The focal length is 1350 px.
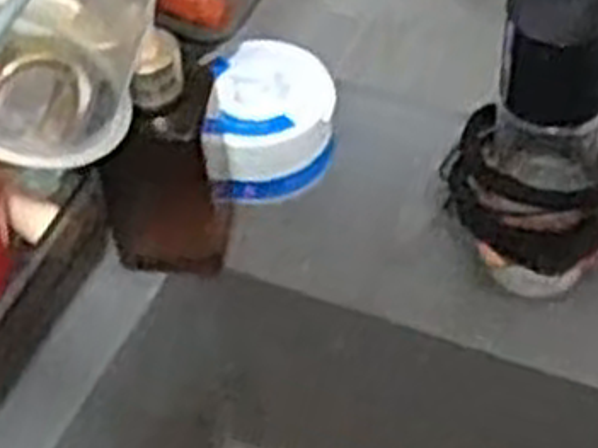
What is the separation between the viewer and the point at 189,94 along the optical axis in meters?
0.523

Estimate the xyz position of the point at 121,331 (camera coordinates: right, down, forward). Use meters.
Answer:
(-0.075, 0.045, 0.575)

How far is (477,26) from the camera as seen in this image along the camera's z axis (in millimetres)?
1751

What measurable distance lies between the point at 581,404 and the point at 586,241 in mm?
71

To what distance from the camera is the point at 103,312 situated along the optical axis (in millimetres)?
576

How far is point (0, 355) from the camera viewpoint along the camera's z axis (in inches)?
19.42

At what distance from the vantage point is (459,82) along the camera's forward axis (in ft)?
6.007

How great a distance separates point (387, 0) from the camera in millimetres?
1728

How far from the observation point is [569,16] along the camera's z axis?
46.9 centimetres

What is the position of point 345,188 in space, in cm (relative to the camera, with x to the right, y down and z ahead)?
(2.1, -1.6, 60.3)

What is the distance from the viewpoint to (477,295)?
56.8 centimetres

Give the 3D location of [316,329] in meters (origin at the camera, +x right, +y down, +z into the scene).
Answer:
(0.008, 0.046, 0.585)

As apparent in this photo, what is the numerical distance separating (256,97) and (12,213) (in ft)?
0.492

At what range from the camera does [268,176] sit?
23.14 inches
